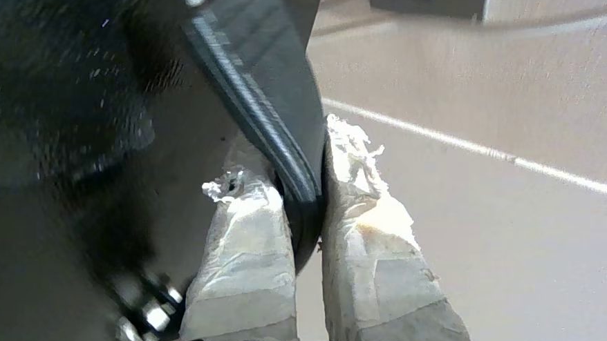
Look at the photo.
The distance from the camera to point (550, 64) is 0.29 meters.
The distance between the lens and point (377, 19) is 0.33 meters.
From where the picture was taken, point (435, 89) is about 0.38 meters away.
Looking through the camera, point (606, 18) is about 0.24 meters away.
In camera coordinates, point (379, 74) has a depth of 0.40 meters.
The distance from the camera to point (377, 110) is 0.46 meters.
